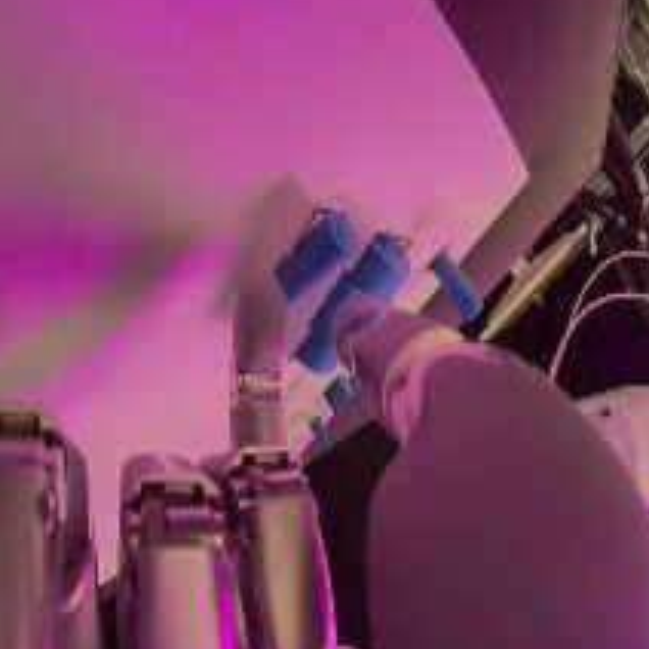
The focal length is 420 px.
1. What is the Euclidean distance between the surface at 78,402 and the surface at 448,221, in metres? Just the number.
0.236
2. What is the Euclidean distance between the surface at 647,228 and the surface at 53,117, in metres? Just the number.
0.855
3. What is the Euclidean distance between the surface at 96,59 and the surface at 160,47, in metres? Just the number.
0.014
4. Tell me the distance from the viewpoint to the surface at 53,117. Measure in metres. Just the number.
0.071
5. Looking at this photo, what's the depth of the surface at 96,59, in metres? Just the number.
0.071
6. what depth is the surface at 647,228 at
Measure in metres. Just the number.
0.623
